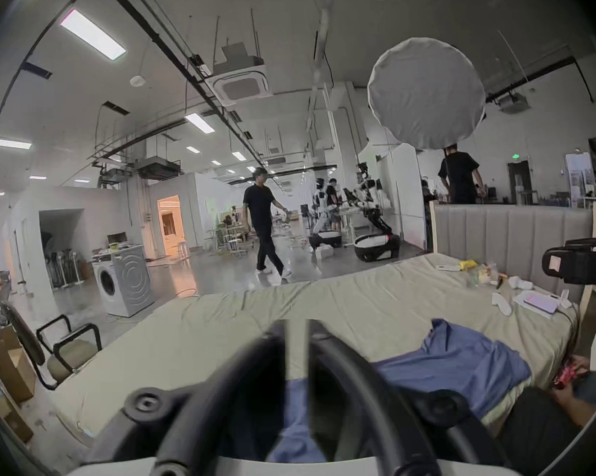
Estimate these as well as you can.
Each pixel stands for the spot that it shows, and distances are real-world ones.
point <177, 334> distance from point <125, 296>: 75.2 inches
nearest pick (point <243, 305>, point <125, 296>): point <243, 305>
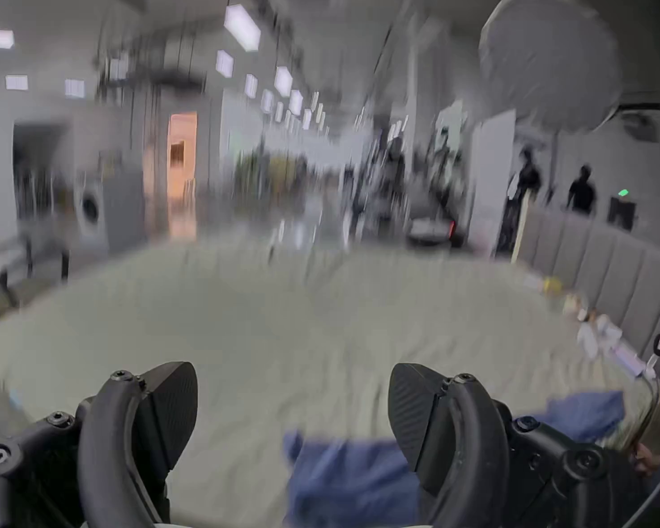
point <472, 323> distance from point <388, 185>: 151.3 inches
nearest pick (point <388, 185>, point <117, 362>): point <117, 362>
